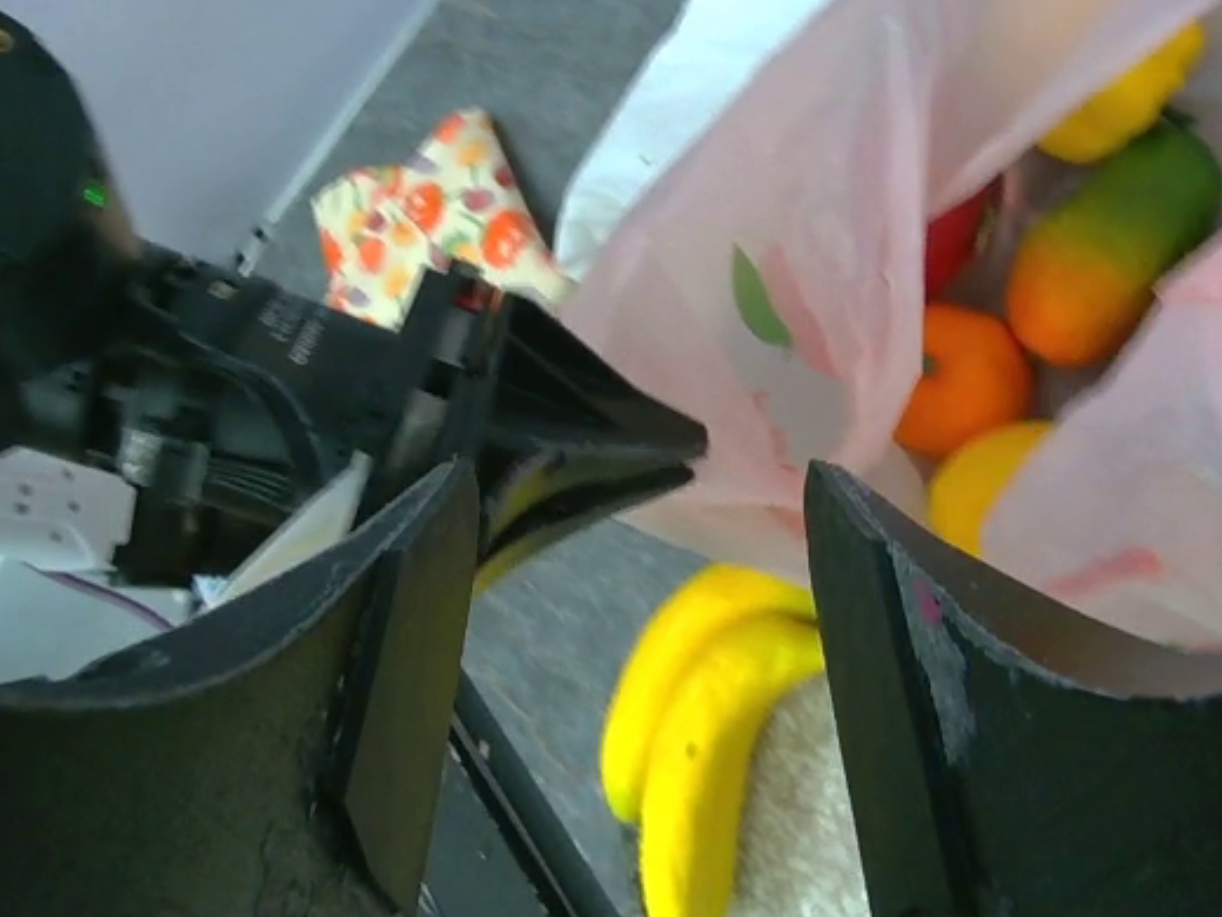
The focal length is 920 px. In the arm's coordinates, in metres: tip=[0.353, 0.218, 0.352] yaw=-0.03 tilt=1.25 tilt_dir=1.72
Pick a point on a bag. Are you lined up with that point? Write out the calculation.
Bag: pixel (807, 179)
Spot straight below the gripper: (991, 607)
Offset right in the picture ≈ -0.011 m
Offset up in the picture ≈ 0.129 m
Picture right, in the arm's axes = (cos(yaw), sin(yaw)) = (cos(-0.03), sin(-0.03)) = (1.000, -0.030)
Picture up, in the arm's axes = (-sin(yaw), cos(yaw)) = (0.030, 1.000)
Move = offset right × picture right + offset up × picture up = -0.011 × (1.000, -0.030) + 0.129 × (0.030, 1.000) = (-0.007, 0.129) m
New position = tip + move = (0.353, 0.218) + (-0.007, 0.129) = (0.346, 0.347) m
Length of the move = √((-0.007)² + 0.129²) = 0.129 m
Lined up (within 0.02 m)? 0.129 ≥ 0.02, so no
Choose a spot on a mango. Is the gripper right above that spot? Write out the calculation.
Mango: pixel (1089, 262)
Spot straight below the gripper: (991, 607)
Offset right in the picture ≈ 0.068 m
Offset up in the picture ≈ 0.138 m
Picture right, in the arm's axes = (cos(yaw), sin(yaw)) = (cos(-0.03), sin(-0.03)) = (1.000, -0.030)
Picture up, in the arm's axes = (-sin(yaw), cos(yaw)) = (0.030, 1.000)
Move = offset right × picture right + offset up × picture up = 0.068 × (1.000, -0.030) + 0.138 × (0.030, 1.000) = (0.072, 0.136) m
New position = tip + move = (0.353, 0.218) + (0.072, 0.136) = (0.425, 0.354) m
Length of the move = √(0.072² + 0.136²) = 0.154 m
Lined up (within 0.02 m)? 0.154 ≥ 0.02, so no
